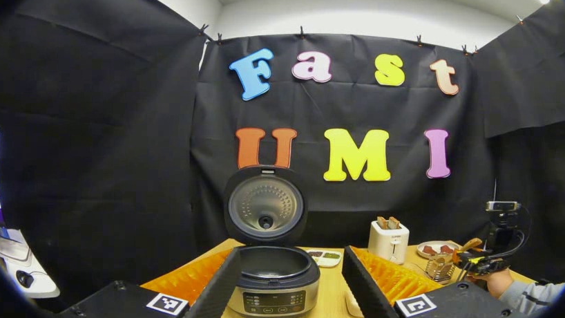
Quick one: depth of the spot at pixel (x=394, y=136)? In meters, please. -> 1.04 meters
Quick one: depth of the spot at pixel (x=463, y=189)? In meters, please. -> 0.92 meters
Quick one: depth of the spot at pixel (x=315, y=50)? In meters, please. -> 1.14 meters
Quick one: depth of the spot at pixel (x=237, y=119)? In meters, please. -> 1.15 meters
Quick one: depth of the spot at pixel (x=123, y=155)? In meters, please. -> 0.75 meters
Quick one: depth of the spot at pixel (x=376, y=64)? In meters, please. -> 1.08 meters
